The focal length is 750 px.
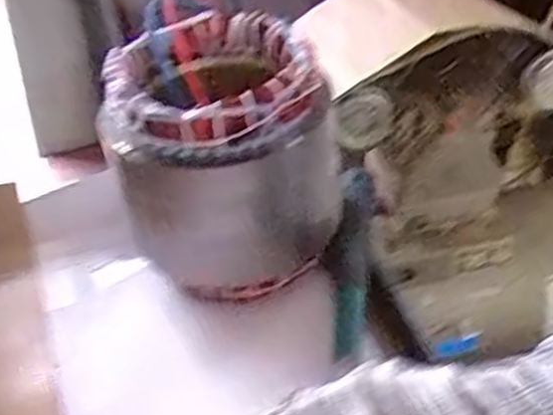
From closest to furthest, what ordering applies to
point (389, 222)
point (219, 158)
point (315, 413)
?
1. point (315, 413)
2. point (219, 158)
3. point (389, 222)

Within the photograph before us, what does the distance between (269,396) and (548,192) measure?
84.7cm

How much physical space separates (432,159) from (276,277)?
60.1 centimetres

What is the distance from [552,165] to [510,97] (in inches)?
13.88

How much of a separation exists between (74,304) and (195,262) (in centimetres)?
10.4

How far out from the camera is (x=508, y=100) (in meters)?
1.080

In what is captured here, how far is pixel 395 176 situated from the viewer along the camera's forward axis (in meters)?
1.058

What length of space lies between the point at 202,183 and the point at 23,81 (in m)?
1.593

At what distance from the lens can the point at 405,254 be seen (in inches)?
44.05

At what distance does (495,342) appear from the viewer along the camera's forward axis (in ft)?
3.801

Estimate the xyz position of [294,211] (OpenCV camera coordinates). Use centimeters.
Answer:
(1.2, 0.3, 50.4)

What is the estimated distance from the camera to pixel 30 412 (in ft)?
1.542

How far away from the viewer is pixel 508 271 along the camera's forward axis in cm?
116.4

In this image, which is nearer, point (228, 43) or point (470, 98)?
point (228, 43)

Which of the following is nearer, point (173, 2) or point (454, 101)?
point (173, 2)

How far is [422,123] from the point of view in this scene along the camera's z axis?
3.370 feet

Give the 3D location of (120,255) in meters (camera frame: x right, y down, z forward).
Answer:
(-0.121, 0.037, 0.585)

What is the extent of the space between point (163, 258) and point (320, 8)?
69.4cm

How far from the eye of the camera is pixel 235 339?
50.9 cm

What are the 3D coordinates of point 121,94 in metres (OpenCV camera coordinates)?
(-0.095, -0.069, 0.462)

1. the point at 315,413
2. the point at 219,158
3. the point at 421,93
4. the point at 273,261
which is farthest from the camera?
the point at 421,93

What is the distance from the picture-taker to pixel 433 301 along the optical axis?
45.19 inches

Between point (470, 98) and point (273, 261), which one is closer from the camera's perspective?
point (273, 261)
